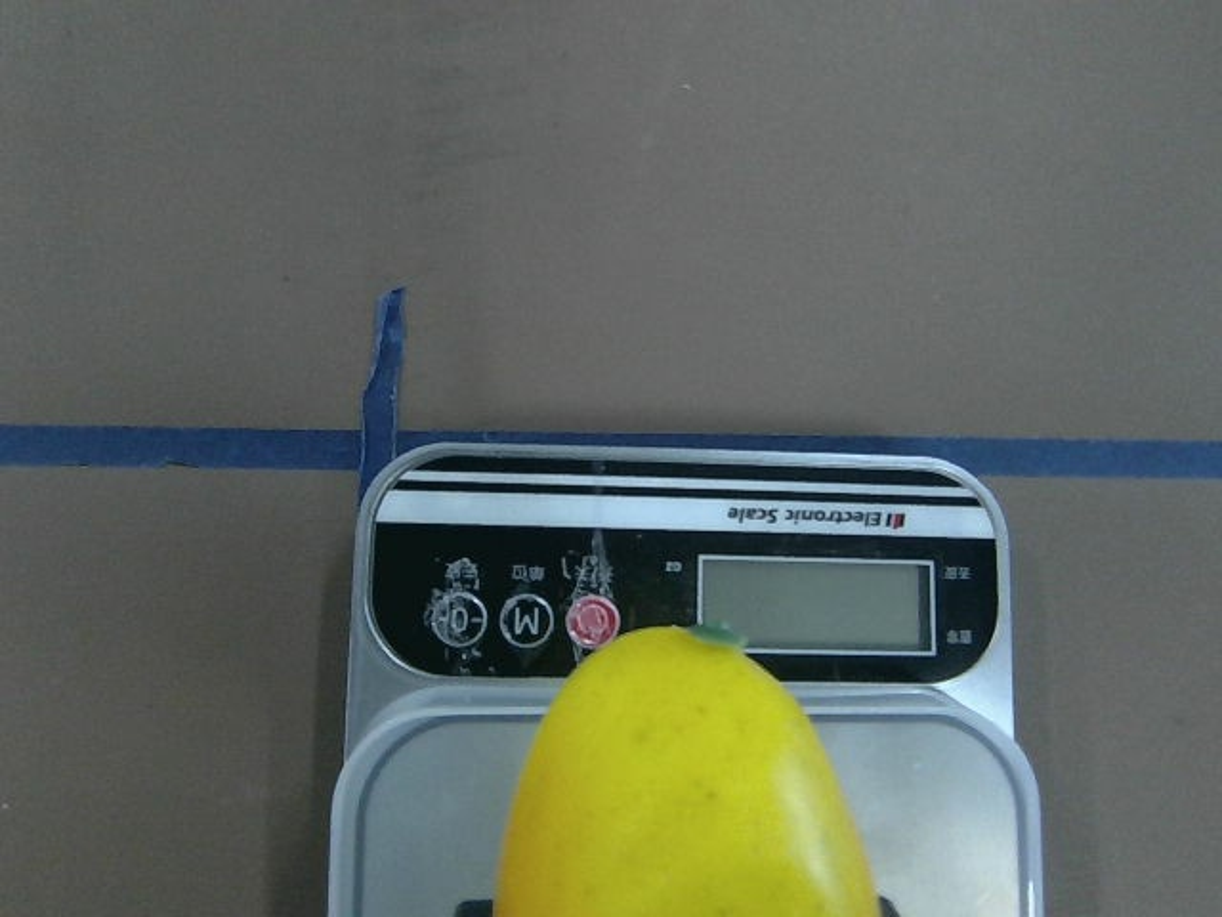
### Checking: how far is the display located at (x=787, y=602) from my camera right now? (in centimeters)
Looks like 20.0 centimeters.

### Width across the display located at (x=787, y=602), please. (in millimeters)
roughly 20 millimeters

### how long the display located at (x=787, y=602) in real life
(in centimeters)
Roughly 5.4 centimeters.

